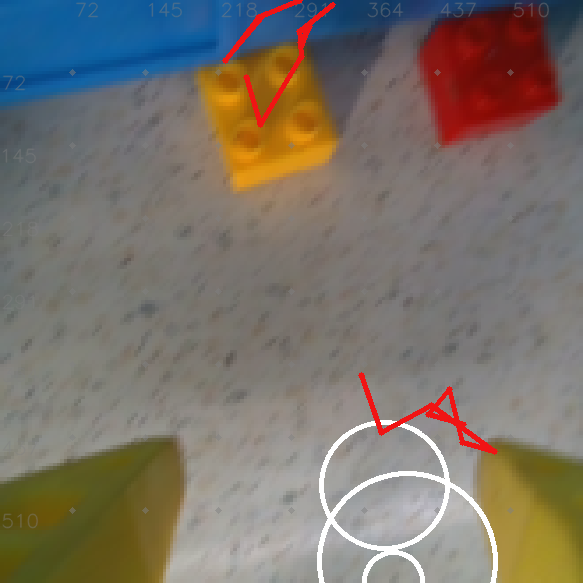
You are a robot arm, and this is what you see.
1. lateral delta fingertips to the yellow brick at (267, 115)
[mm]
17 millimeters to the left
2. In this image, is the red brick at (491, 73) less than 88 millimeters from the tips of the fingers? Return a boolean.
false
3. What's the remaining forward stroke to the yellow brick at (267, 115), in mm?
69 millimeters
